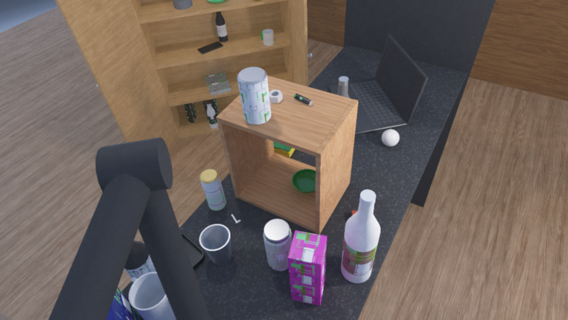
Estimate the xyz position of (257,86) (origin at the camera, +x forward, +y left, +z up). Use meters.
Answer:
(0.796, 0.057, 0.160)

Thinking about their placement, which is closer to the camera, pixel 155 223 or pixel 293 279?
pixel 155 223

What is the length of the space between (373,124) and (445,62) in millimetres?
512

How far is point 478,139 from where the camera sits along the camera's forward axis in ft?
8.326

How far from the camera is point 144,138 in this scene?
7.583 ft

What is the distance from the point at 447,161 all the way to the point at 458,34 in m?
1.161

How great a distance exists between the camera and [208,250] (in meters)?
0.903

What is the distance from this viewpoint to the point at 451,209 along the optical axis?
215.0 centimetres

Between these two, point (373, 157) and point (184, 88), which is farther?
point (184, 88)

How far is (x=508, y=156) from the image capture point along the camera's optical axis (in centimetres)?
241.1

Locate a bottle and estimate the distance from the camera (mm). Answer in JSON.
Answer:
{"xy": [361, 240], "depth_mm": 782}

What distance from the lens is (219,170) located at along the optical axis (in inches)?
97.66

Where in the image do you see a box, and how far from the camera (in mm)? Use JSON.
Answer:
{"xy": [307, 266], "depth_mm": 759}

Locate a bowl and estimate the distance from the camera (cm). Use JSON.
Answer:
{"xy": [305, 180], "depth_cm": 113.9}

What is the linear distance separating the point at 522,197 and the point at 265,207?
1.836 meters

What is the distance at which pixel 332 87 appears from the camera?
1478 mm

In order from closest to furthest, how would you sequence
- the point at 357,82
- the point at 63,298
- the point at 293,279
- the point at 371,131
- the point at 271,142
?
1. the point at 63,298
2. the point at 293,279
3. the point at 271,142
4. the point at 371,131
5. the point at 357,82

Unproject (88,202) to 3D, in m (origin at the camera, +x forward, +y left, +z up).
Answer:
(2.352, 1.252, -0.274)

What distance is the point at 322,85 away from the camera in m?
1.515

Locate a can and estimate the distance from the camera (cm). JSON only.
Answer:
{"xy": [254, 95], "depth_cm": 81.0}

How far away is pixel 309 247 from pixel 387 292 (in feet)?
4.109
